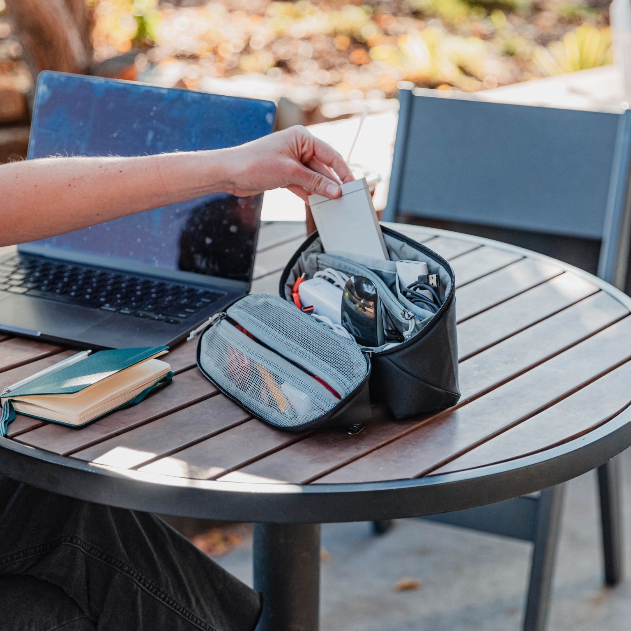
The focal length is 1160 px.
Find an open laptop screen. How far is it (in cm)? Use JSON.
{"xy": [141, 134], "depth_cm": 165.6}
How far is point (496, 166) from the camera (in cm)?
206.3
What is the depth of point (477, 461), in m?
1.182
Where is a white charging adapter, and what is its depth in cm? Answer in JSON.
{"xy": [322, 298], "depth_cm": 135.7}
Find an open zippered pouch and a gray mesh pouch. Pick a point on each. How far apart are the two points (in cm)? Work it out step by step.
Open zippered pouch: pixel (329, 360), depth ≈ 123.5 cm
Gray mesh pouch: pixel (286, 365), depth ≈ 125.0 cm
Difference across the image ≈ 4.7 cm
Depth difference = 125.0 - 123.5 = 1.5 cm
Distance = √(difference across the image² + depth difference²) = √(4.7² + 1.5²) = 4.9 cm
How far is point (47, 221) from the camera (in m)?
1.388
